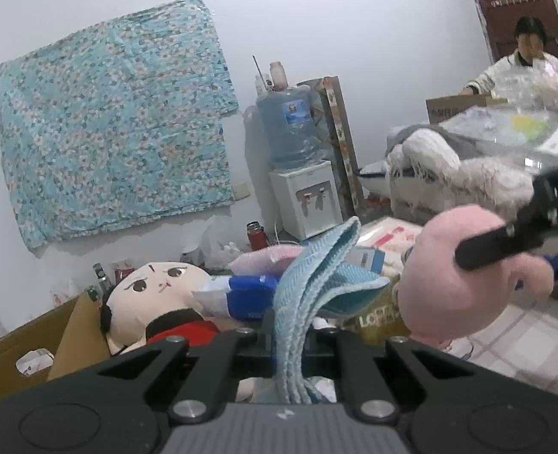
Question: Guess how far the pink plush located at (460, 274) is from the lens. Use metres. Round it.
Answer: Depth: 0.20m.

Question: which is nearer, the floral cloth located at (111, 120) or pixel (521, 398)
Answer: Looks like pixel (521, 398).

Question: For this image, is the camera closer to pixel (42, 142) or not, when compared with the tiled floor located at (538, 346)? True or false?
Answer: false

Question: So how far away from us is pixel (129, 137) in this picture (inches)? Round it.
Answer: 55in from the camera.

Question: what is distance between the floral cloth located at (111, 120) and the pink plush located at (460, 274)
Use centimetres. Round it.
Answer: Around 159cm.

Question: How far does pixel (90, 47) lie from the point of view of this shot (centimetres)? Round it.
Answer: It's about 121cm away.

